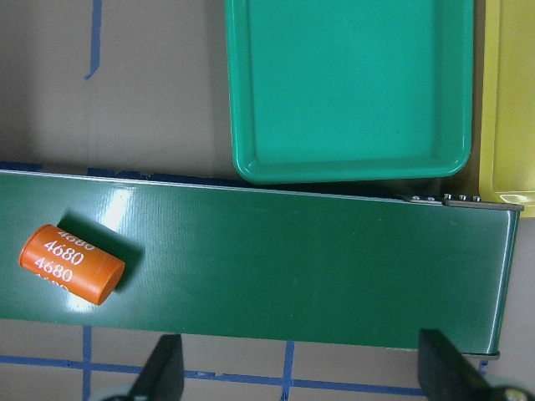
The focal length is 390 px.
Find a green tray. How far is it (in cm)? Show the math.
Location: (349, 89)
Endpoints: (230, 91), (471, 91)
Apparent size = 471 − 230 = 241 px
Physical size ≈ 24.9 cm
Distance = focal length × physical size ÷ apparent size = 390 × 24.9 ÷ 241 = 40.3 cm
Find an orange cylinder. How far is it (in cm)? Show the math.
Location: (54, 254)
Endpoints: (27, 241), (116, 285)
Apparent size = √((116 − 27)² + (285 − 241)²) = 99 px
Physical size ≈ 9.0 cm
Distance = focal length × physical size ÷ apparent size = 390 × 9.0 ÷ 99 = 35.5 cm
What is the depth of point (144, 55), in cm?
42.5
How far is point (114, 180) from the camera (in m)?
0.375
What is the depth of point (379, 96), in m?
0.424
